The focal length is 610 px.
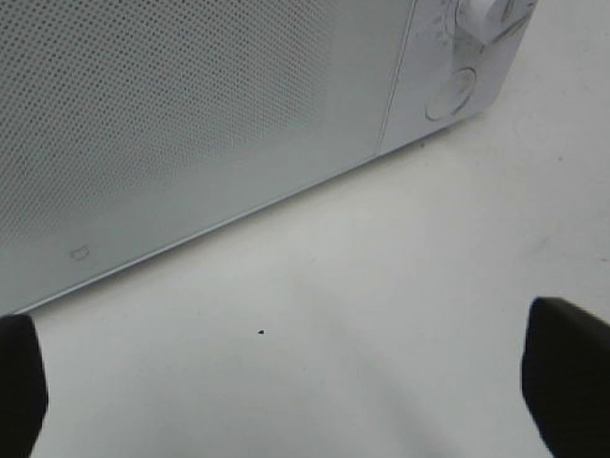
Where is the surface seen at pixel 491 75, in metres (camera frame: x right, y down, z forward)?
(0.110, -0.091, 0.363)

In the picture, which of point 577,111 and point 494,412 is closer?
point 494,412

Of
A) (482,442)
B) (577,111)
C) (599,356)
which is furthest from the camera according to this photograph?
(577,111)

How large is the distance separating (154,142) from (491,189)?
0.216m

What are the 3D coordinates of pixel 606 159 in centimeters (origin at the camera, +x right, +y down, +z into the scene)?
(19.1, -4.4, 39.6)

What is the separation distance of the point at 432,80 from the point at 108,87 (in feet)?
0.598

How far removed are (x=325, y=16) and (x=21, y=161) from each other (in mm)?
132

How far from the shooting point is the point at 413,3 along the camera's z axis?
276 millimetres

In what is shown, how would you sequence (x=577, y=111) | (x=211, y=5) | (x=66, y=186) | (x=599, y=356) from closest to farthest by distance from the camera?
1. (x=599, y=356)
2. (x=211, y=5)
3. (x=66, y=186)
4. (x=577, y=111)

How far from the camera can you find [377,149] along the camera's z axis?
0.354m

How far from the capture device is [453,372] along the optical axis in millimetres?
304

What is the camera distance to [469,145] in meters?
0.396

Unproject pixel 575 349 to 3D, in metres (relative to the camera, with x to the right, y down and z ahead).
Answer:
(0.045, 0.020, 0.105)

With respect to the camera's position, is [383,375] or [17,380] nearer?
[17,380]

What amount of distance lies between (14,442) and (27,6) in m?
0.130

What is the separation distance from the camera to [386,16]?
27.2 centimetres

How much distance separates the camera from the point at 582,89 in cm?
43.5

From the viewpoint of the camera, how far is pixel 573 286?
33.8 centimetres

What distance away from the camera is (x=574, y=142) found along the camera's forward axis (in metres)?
0.403

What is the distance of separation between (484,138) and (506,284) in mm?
110

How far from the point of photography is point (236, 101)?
25.8 cm

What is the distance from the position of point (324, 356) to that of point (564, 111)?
0.813 feet

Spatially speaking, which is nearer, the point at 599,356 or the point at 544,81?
the point at 599,356
